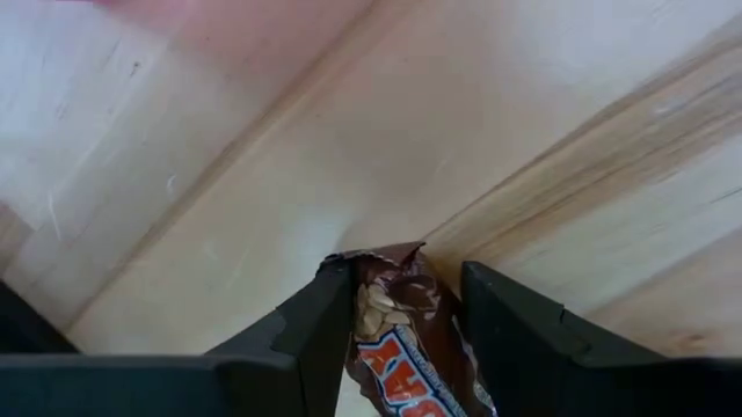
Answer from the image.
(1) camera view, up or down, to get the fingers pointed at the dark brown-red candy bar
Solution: Down
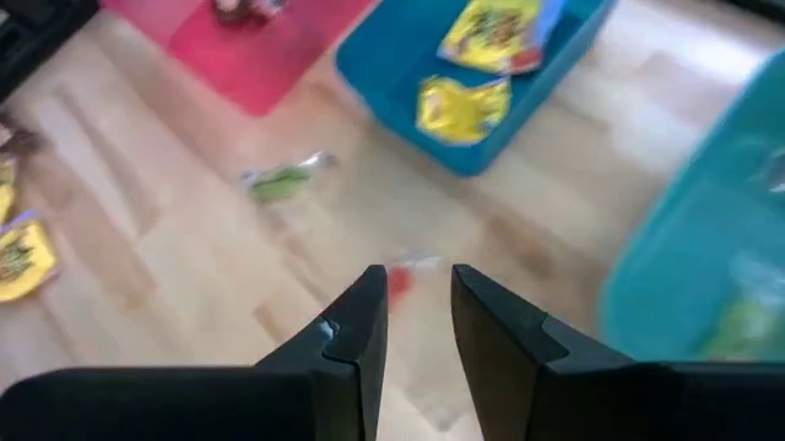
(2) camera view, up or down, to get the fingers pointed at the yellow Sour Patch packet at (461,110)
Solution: Up
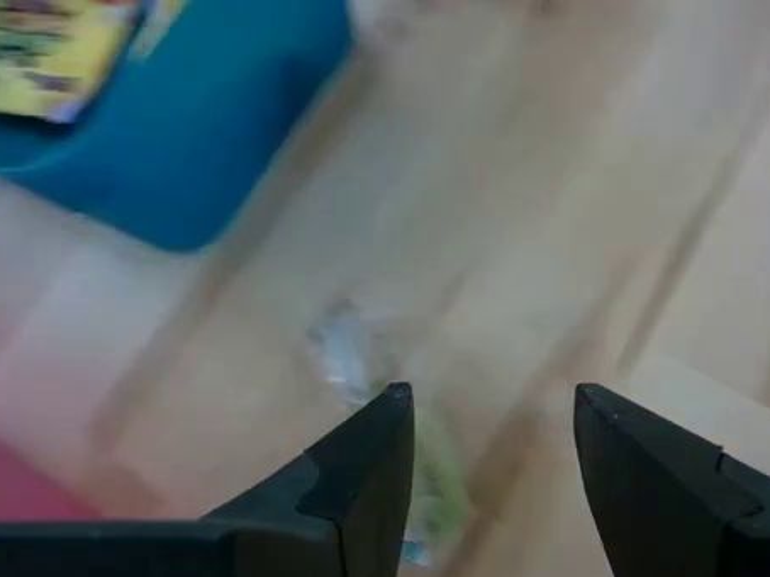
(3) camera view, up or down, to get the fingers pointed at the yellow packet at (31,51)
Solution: Up
